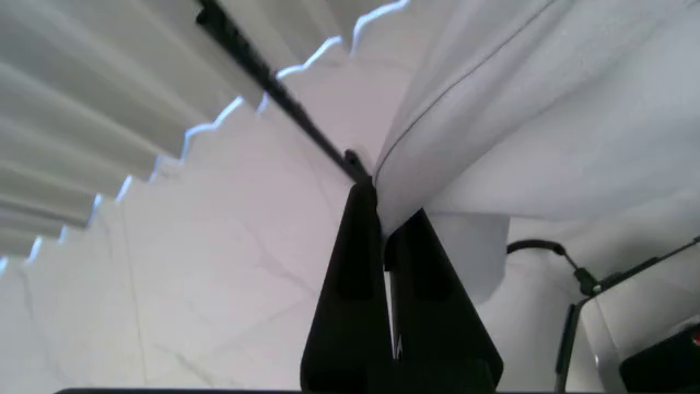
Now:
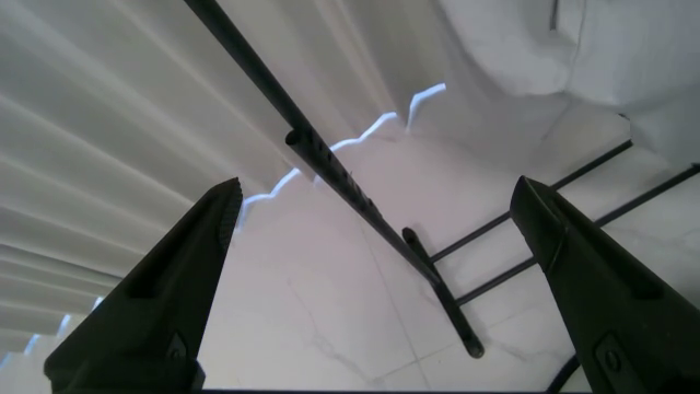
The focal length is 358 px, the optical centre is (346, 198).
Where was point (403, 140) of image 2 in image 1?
[347, 66]
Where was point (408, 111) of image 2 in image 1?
[352, 34]
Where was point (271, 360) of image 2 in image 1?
[223, 282]
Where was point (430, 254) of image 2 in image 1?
[369, 173]
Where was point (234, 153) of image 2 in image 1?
[170, 79]
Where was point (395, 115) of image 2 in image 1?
[339, 39]
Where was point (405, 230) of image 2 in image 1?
[348, 151]
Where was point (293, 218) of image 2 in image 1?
[239, 147]
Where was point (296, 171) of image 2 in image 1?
[240, 99]
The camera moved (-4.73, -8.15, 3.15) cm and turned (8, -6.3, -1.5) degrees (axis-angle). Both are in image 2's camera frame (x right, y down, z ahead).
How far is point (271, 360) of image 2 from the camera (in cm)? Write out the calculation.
Match in image 1: (223, 282)
Lens distortion: small
Without the rotation = (223, 282) rotated by (-8, 6.3, 1.5) degrees = (259, 330)
Disparity in y = 330 - 360 = -30 px
Pixels from centre = 330 - 198 = 132 px
Depth = (focal length * move down - pixels from centre * move ahead) / disparity = (358 * (-8.15) - 132 * 3.15) / (-30) = (-2917.7 - 415.8) / (-30) = -3333.5 / (-30) = 111.1 cm
